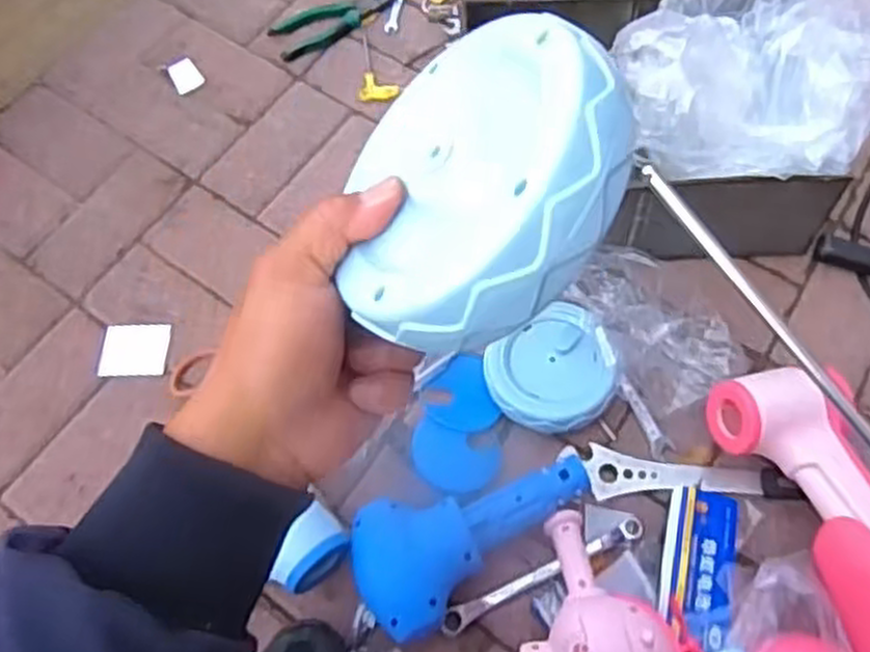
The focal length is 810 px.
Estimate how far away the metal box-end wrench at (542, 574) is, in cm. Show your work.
Opposite edges: (439, 631), (641, 525)
Actual size across the view ≈ 22.5 cm
Apparent size = √((641 - 439)² + (631 - 525)²) = 228 px
Distance from the camera = focal length · actual size / apparent size = 810 · 22.5 / 228 = 79.9 cm
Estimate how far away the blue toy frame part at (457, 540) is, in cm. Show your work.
Opposite edges: (377, 627), (572, 452)
Actual size across the view ≈ 25.4 cm
Apparent size = √((572 - 377)² + (627 - 452)²) = 262 px
Distance from the camera = focal length · actual size / apparent size = 810 · 25.4 / 262 = 78.5 cm
